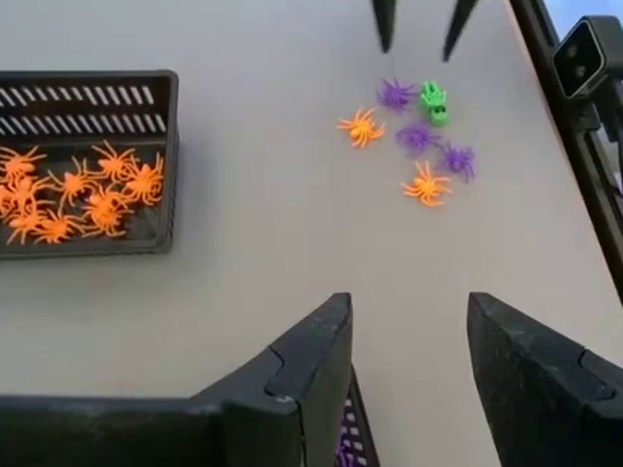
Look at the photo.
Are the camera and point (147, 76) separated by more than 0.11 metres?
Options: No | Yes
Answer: Yes
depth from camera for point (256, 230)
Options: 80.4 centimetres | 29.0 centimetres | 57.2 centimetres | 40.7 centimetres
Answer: 29.0 centimetres
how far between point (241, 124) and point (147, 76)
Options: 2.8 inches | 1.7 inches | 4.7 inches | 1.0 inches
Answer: 2.8 inches
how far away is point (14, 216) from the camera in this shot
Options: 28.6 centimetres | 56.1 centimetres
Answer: 28.6 centimetres
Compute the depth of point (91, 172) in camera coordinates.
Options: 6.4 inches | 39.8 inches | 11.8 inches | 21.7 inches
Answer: 11.8 inches
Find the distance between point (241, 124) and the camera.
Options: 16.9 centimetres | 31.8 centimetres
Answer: 31.8 centimetres
